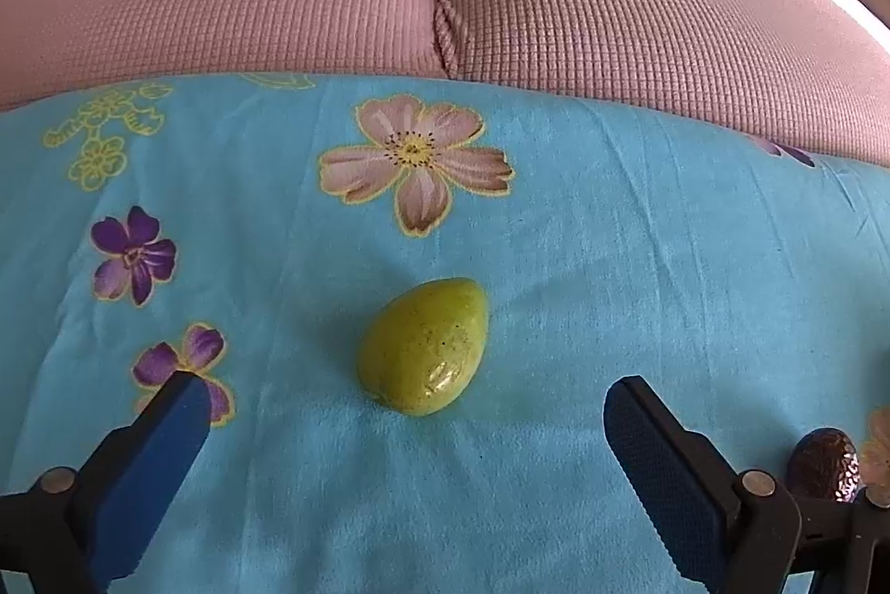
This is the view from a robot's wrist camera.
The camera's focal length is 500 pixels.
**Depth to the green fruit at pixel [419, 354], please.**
Depth: 15.1 cm.

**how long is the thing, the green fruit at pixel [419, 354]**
Looks like 5.2 cm.

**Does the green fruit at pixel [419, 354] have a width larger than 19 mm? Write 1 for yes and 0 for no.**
1

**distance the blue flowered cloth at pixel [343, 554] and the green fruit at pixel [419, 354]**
Around 7.2 cm, point to point.

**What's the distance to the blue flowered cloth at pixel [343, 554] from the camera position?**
The depth is 13.6 cm.

